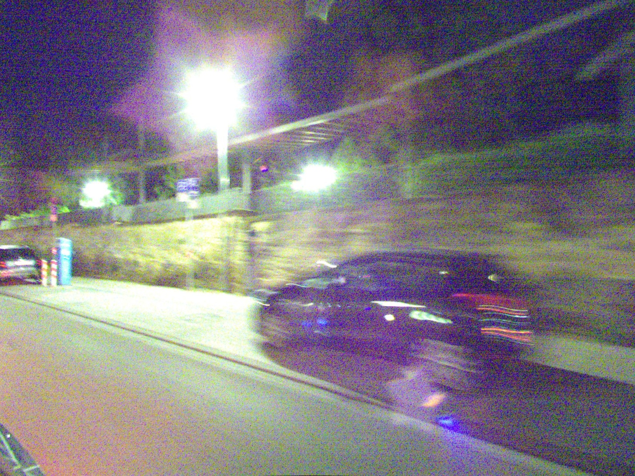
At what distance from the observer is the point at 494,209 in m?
7.68

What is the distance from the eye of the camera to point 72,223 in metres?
21.6

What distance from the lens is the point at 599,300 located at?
6484mm

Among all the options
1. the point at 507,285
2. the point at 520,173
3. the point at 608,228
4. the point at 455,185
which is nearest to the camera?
the point at 507,285

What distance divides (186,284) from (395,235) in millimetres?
8214

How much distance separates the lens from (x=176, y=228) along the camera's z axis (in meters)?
14.7

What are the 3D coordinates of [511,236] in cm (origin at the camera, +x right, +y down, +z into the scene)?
(362, -3, 743)

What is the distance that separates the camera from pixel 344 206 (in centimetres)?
1211

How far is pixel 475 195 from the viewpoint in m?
7.93

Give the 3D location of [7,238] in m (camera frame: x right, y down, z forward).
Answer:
(-18.69, 0.01, 23.64)

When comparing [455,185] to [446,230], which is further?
[455,185]

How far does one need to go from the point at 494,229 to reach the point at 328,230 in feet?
13.4

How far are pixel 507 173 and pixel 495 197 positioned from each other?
1668mm

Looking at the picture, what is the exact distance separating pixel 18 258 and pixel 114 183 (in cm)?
1802

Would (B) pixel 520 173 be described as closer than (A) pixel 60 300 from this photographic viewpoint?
Yes

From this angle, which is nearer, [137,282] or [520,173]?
[520,173]

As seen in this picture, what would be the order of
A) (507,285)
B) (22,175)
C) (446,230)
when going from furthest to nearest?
(22,175) > (446,230) > (507,285)

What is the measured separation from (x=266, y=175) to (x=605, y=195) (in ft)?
77.5

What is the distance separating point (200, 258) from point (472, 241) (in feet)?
29.8

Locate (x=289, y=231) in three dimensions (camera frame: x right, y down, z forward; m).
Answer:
(-0.81, -0.19, 11.14)

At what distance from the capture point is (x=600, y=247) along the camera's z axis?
21.4ft

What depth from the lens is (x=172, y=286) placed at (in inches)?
566

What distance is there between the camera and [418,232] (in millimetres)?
8639
